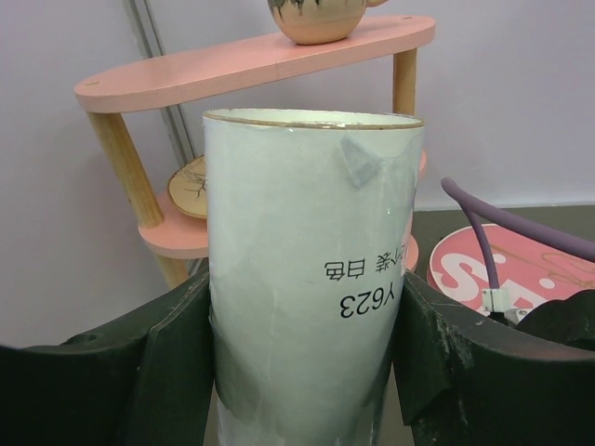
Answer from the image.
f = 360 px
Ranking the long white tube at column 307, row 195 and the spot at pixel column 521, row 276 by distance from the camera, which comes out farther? the spot at pixel column 521, row 276
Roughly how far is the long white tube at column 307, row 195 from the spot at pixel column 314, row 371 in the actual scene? 1.8 inches
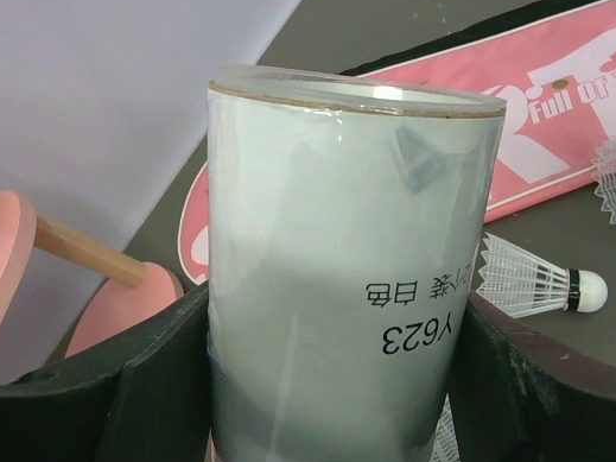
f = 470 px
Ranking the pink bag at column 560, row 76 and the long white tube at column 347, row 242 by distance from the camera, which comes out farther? the pink bag
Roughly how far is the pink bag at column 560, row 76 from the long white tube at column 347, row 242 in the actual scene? 14.0 inches
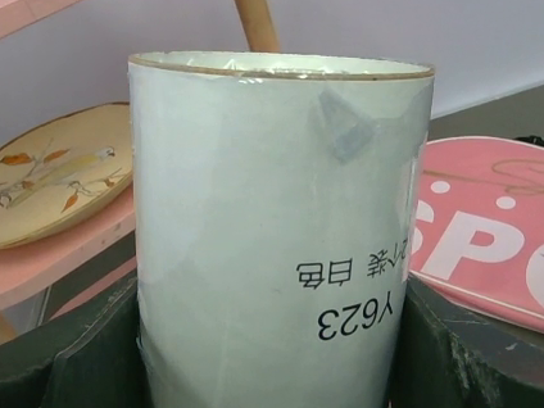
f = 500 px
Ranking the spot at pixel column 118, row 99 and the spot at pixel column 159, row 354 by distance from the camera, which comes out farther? the spot at pixel column 118, row 99
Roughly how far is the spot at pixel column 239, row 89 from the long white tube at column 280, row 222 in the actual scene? 0.9 inches
